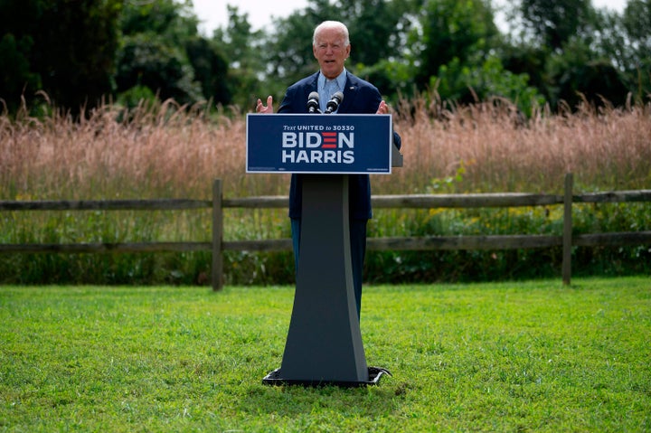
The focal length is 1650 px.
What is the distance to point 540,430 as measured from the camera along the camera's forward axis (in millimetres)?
7864

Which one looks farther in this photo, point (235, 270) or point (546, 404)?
point (235, 270)

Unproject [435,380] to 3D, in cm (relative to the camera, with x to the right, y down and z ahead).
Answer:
(65, 98, 984)

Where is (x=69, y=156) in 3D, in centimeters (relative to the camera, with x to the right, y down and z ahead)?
(-340, -79, 2188)

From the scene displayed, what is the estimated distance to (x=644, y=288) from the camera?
691 inches

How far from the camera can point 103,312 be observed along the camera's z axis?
592 inches

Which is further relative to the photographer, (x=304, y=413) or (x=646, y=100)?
(x=646, y=100)

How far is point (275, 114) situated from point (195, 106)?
15310 mm

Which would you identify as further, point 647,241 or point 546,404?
point 647,241

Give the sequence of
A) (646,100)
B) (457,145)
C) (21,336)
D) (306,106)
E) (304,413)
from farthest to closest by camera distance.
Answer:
(646,100) → (457,145) → (21,336) → (306,106) → (304,413)

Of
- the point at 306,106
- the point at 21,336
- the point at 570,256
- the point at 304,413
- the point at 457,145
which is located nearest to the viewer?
the point at 304,413

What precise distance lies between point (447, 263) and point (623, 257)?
227 cm

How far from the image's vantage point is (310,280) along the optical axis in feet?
30.6

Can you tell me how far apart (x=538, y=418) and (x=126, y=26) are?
5764 centimetres

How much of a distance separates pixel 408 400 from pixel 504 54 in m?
52.0

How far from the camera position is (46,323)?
44.7 feet

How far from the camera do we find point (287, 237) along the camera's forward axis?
2117 cm

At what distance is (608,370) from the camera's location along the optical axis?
10263mm

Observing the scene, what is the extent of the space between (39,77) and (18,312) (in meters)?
26.2

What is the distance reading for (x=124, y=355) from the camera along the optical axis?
36.6 ft

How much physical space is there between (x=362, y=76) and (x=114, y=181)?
33.8m

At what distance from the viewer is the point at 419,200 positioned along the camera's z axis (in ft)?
62.7

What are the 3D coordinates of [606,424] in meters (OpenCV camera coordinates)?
(1.36, 1.01, 8.01)
